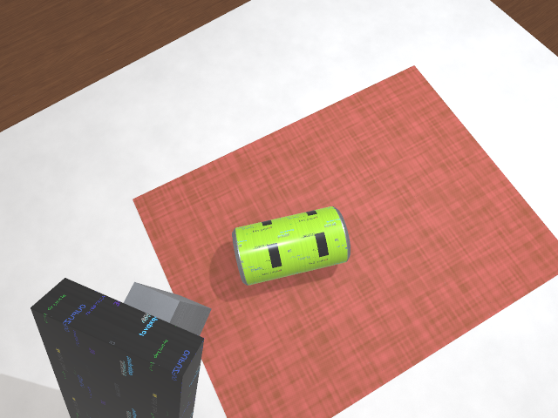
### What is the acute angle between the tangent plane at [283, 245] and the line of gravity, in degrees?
approx. 81 deg

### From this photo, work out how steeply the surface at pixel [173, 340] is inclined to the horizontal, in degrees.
approx. 36 deg

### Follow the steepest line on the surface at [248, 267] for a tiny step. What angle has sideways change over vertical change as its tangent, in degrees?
approx. 54 deg

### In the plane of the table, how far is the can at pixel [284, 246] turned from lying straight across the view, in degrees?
approx. 13 deg

